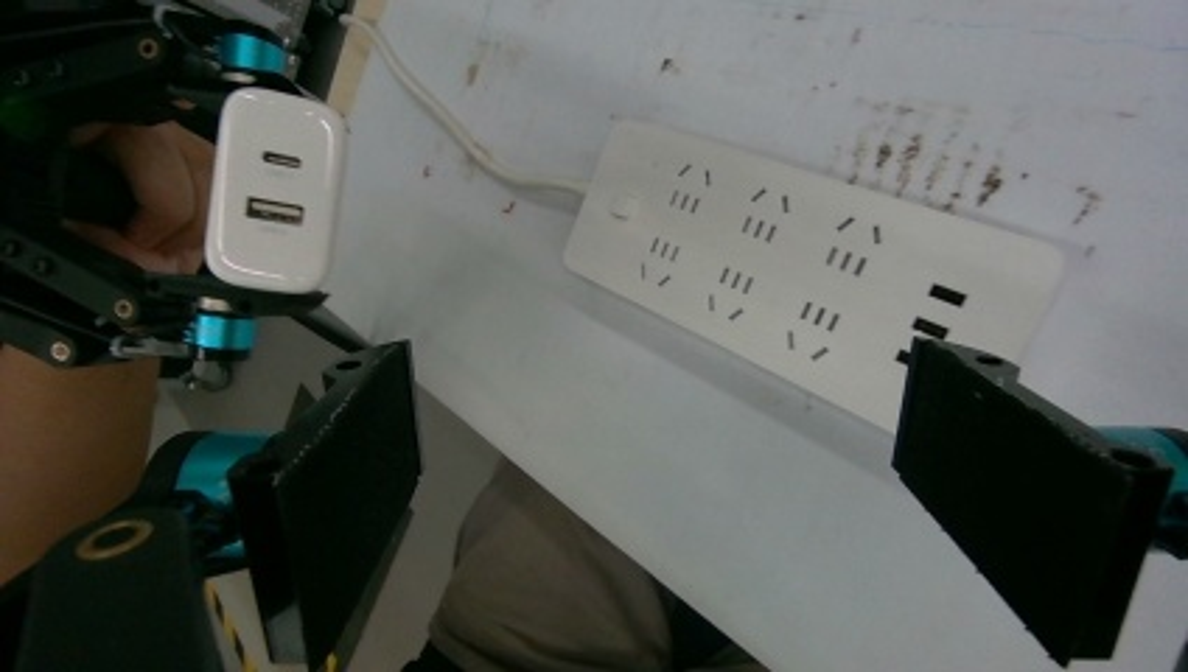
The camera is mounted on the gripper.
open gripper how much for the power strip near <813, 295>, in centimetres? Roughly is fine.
9cm.
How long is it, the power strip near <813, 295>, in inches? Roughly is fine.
8in.
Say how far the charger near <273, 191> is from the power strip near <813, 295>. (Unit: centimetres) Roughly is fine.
21cm.
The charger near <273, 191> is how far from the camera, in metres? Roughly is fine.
0.15m.
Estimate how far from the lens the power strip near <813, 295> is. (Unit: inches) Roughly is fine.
10in.
